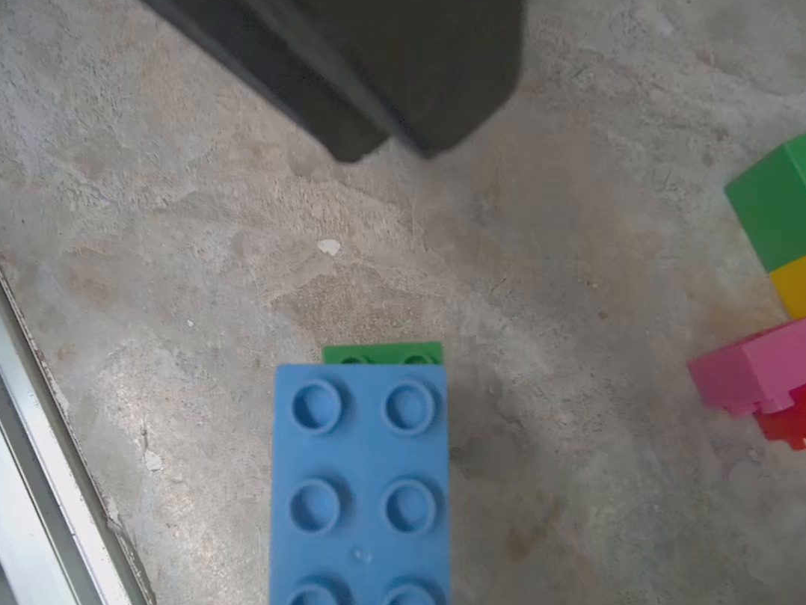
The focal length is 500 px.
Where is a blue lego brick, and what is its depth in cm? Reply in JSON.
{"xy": [362, 419], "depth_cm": 9.4}
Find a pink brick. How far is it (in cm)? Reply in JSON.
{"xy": [745, 375], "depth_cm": 18.0}
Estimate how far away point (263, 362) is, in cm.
21.3
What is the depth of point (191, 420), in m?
0.21
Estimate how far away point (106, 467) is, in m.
0.21
